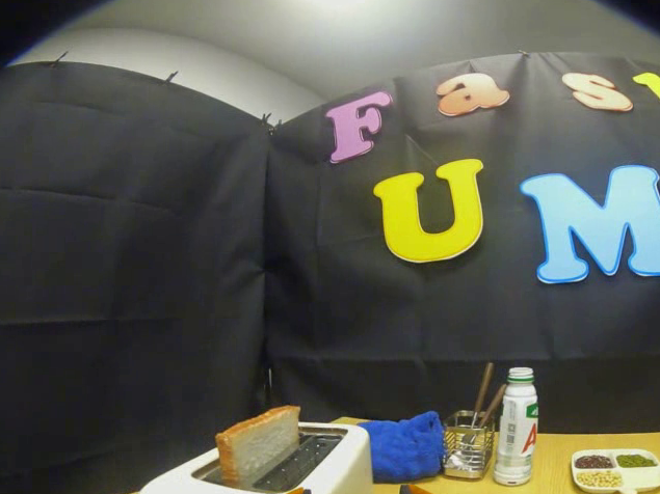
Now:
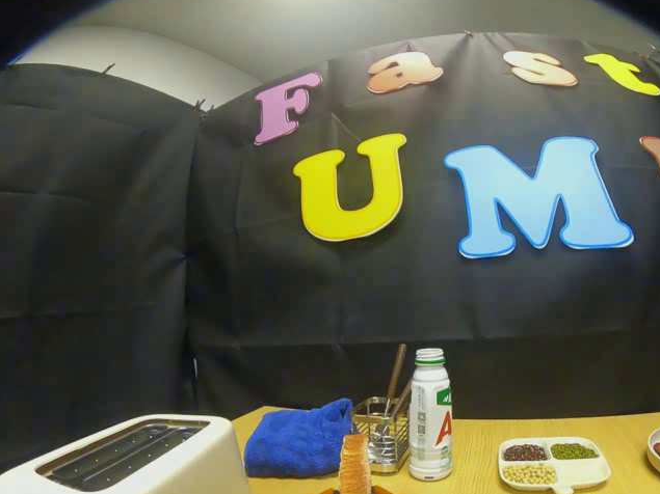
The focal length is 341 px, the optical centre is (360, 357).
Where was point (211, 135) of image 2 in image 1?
[283, 150]
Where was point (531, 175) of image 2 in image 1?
[601, 204]
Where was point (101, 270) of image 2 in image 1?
[181, 279]
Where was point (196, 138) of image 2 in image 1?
[268, 153]
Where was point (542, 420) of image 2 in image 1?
[608, 434]
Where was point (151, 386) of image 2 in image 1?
[230, 393]
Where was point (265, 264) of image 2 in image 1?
[349, 281]
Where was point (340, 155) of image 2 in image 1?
[419, 178]
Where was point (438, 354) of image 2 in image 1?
[528, 373]
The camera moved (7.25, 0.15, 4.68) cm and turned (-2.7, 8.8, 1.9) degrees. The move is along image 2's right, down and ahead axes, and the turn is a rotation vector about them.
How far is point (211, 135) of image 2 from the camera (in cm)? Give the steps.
Match in image 1: (283, 150)
Lens distortion: too large to triangulate
Depth ≈ 90.7 cm
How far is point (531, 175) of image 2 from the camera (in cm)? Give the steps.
Match in image 1: (601, 204)
Lens distortion: too large to triangulate
Depth ≈ 54.2 cm
